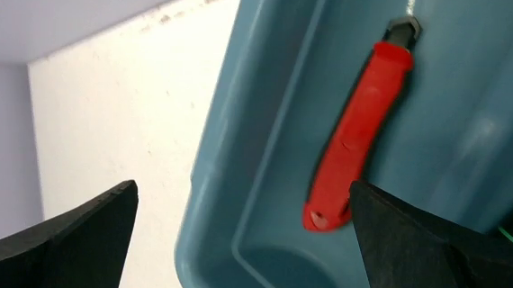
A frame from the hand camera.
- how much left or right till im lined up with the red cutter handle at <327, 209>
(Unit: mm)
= right: 58
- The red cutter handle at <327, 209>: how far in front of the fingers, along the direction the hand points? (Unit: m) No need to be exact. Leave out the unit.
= 0.04
